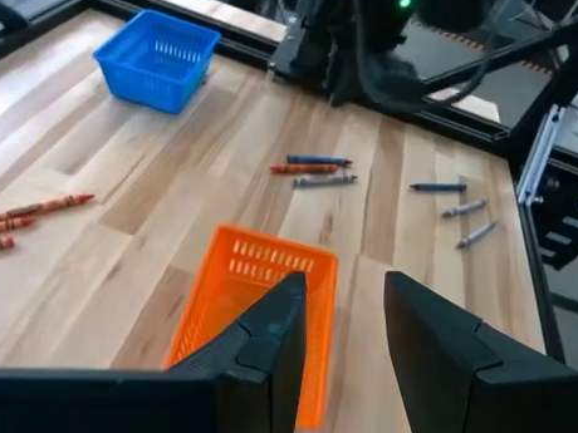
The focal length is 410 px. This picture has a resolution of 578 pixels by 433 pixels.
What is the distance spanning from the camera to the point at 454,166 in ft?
2.01

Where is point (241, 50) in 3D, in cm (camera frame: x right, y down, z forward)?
(-7.4, -26.5, 65.8)

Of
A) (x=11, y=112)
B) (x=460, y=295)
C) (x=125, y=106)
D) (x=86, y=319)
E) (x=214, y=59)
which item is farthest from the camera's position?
(x=214, y=59)

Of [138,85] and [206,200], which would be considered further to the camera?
[138,85]

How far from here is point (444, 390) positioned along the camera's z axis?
0.222ft

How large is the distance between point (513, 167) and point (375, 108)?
0.808 ft

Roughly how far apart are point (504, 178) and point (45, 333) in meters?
0.62

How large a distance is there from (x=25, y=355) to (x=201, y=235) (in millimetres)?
177

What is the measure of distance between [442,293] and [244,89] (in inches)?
15.91

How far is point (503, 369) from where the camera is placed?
56 millimetres

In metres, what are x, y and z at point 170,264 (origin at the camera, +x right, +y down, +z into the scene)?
(-0.113, 0.046, 0.395)

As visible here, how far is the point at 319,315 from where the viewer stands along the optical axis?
351 millimetres

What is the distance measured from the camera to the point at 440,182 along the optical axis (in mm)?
576

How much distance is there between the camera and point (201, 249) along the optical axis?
0.41 m

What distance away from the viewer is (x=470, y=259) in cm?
48.8

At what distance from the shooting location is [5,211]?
39.4 cm

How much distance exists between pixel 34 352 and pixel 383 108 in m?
0.56

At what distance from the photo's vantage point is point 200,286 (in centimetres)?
33.0

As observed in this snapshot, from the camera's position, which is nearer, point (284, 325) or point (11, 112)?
point (284, 325)

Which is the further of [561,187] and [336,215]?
[561,187]

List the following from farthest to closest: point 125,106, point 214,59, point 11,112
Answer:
point 214,59 > point 125,106 > point 11,112

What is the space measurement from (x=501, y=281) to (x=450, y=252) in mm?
69

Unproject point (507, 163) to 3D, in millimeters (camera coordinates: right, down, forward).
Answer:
(360, -87, 651)
